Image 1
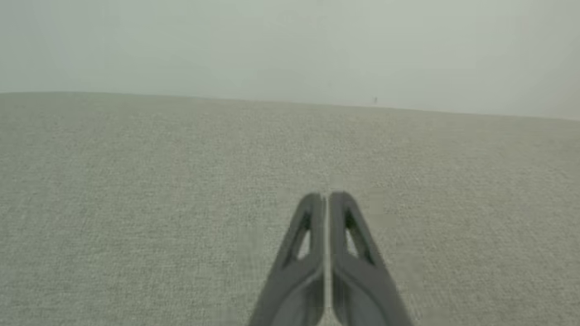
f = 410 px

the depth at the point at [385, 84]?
62.4 centimetres
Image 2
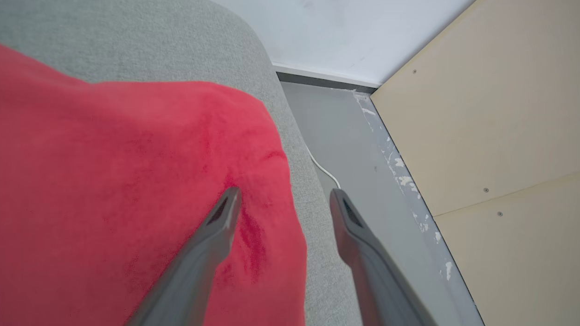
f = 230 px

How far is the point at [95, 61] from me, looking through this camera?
18.4 centimetres
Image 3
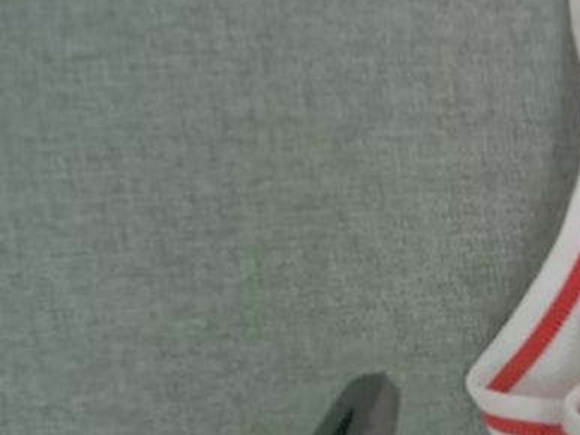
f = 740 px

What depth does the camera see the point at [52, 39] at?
14.0 centimetres
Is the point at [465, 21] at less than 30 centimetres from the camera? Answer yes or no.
yes
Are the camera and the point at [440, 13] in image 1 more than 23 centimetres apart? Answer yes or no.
yes
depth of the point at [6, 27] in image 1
56.4 centimetres
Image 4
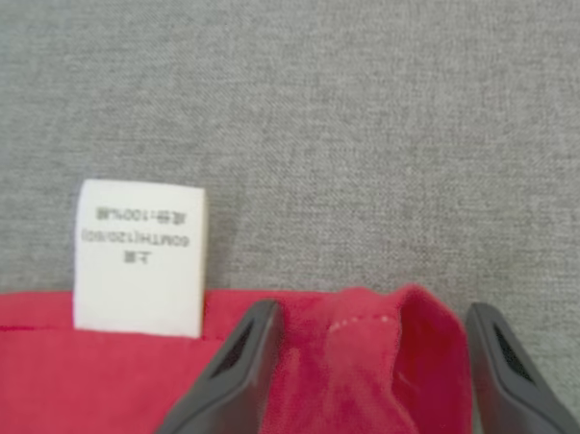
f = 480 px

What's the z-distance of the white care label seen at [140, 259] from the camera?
10.7 centimetres
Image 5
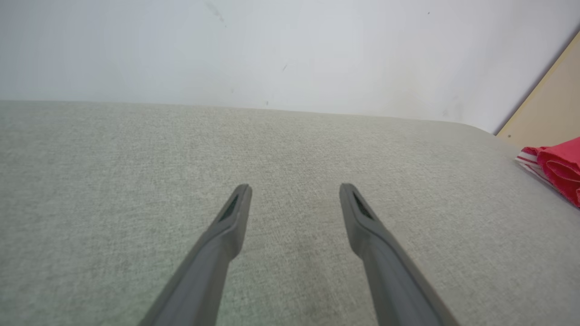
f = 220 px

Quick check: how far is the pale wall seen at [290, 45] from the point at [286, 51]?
1.2 centimetres
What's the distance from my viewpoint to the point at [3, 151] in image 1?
29.8 centimetres
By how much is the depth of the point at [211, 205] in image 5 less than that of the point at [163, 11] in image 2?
13.3 centimetres
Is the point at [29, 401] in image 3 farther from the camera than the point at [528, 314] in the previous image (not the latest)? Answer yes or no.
yes
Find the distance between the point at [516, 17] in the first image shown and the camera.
57.0 centimetres
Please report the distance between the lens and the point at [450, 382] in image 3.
12.4 centimetres
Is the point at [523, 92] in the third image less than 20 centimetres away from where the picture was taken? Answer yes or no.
yes
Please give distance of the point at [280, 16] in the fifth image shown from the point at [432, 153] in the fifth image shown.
33.1 centimetres
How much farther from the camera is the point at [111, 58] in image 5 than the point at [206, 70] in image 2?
10.2 centimetres
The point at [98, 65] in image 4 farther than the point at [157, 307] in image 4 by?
4.6 centimetres
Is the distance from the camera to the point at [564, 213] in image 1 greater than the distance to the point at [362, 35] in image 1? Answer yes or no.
no
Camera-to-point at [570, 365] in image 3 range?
11.6 centimetres
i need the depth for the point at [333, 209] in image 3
12.8 centimetres
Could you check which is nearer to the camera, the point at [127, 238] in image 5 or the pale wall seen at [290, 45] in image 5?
the point at [127, 238] in image 5
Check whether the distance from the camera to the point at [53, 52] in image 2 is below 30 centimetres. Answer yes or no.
yes
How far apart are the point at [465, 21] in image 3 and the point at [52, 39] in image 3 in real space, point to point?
6.8 centimetres
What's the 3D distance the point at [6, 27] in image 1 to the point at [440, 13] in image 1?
60.9 centimetres
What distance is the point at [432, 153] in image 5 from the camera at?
25.3 centimetres
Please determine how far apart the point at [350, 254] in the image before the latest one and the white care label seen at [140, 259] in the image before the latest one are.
4.5 centimetres
